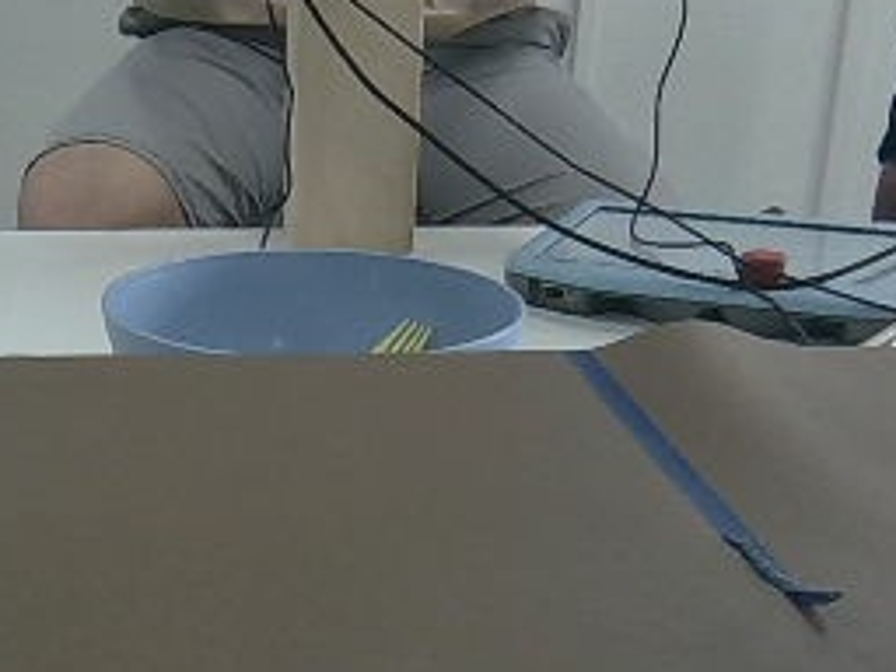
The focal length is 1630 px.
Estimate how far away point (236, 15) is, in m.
1.546
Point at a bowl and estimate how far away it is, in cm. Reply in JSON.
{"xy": [236, 299], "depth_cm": 82.9}
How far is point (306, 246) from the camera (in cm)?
124.3
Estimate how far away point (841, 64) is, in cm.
252.1
